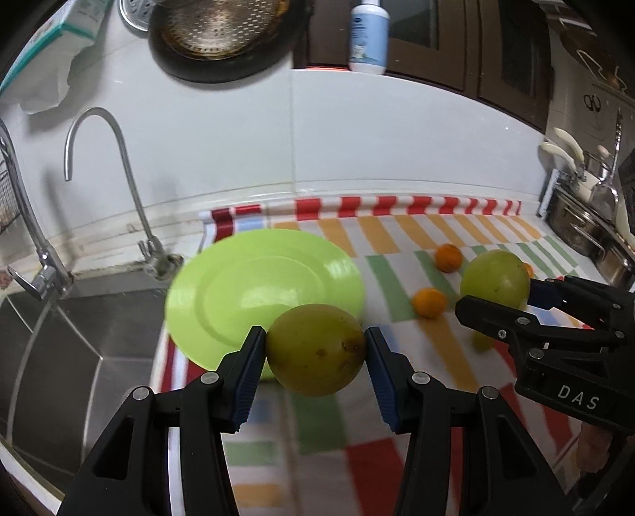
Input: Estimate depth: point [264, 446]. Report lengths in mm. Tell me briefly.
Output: Point [264, 446] is at a depth of 149 millimetres.
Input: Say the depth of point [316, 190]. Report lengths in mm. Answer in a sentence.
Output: The distance between the camera and point [316, 190] comes out to 394 millimetres.
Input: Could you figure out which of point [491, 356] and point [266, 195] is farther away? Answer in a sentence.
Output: Between point [491, 356] and point [266, 195], the one lying at greater depth is point [266, 195].
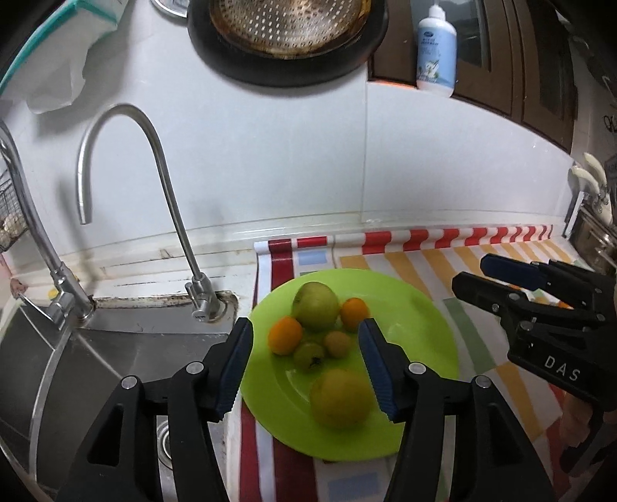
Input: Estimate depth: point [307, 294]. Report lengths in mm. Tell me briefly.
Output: Point [307, 294] is at a depth of 229 millimetres.
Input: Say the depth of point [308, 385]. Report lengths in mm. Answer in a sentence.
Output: The distance between the camera and point [308, 385] comes out to 195 millimetres.
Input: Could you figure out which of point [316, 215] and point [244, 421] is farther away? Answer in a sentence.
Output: Between point [316, 215] and point [244, 421], the one lying at greater depth is point [316, 215].
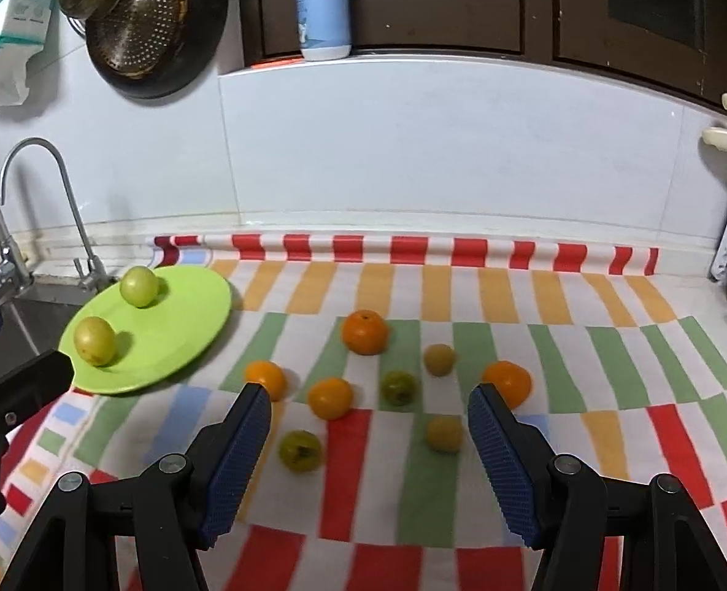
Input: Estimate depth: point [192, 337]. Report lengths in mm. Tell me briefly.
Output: Point [192, 337] is at a depth of 353 millimetres.
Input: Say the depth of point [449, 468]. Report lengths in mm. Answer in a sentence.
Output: The distance between the camera and point [449, 468] comes out to 241 millimetres.
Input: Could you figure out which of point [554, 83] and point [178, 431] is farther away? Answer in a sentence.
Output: Between point [554, 83] and point [178, 431], the one lying at greater depth is point [554, 83].
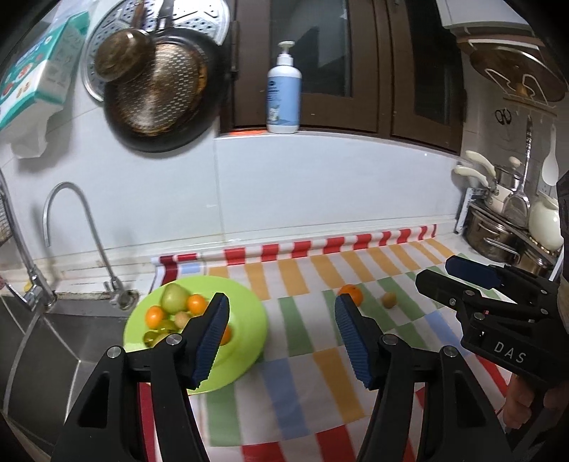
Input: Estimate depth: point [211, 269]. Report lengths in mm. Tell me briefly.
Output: Point [211, 269] is at a depth of 422 millimetres.
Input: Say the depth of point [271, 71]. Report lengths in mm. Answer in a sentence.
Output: The distance between the camera and point [271, 71] comes out to 305 millimetres.
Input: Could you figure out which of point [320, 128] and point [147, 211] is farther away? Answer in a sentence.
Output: Between point [320, 128] and point [147, 211], the one lying at greater depth is point [320, 128].
